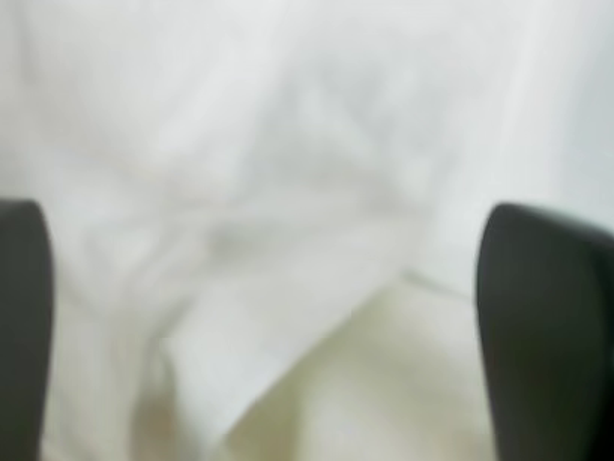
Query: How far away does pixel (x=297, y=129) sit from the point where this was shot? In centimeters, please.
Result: The depth is 22.9 cm.
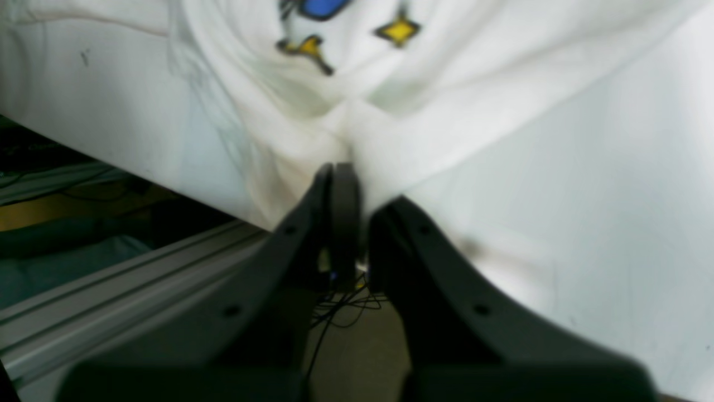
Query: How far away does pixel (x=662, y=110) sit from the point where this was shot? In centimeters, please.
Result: The depth is 11.1 cm.
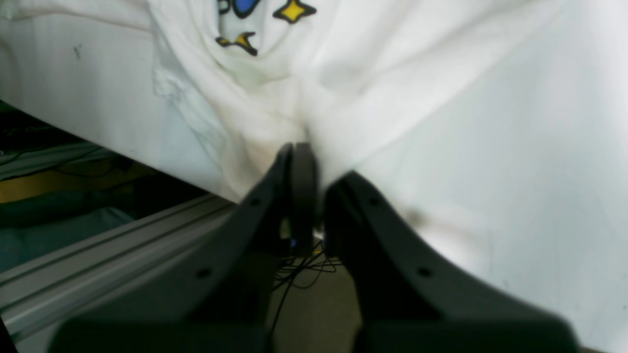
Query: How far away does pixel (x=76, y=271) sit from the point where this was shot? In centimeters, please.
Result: The depth is 19.8 cm.
